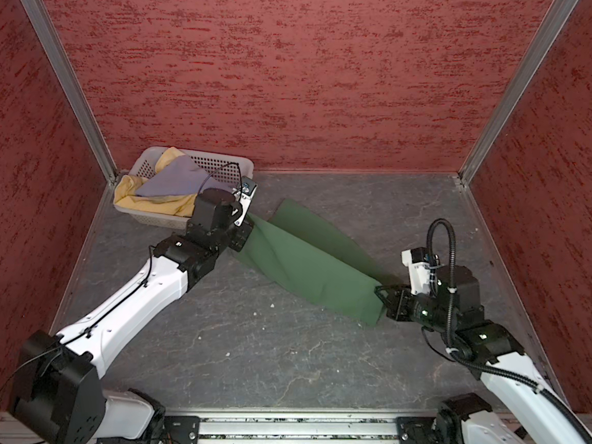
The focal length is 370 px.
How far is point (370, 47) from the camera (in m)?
0.945
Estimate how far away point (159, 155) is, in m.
1.159
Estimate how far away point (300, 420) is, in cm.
78.6
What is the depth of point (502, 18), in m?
0.897
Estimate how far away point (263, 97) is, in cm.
105.7
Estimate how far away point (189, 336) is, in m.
0.891
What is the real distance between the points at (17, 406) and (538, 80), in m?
1.251
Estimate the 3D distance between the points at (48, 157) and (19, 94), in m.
0.169
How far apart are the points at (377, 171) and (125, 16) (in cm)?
86.9
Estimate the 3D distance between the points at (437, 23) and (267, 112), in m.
0.489
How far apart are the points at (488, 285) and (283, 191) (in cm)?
63.8
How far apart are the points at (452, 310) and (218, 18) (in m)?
0.799
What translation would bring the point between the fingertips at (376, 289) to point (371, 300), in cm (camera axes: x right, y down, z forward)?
-1.3, 2.2, -0.7
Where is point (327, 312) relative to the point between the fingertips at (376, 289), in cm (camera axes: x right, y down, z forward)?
-9.0, 8.2, 11.7
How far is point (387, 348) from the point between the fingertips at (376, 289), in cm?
17.2
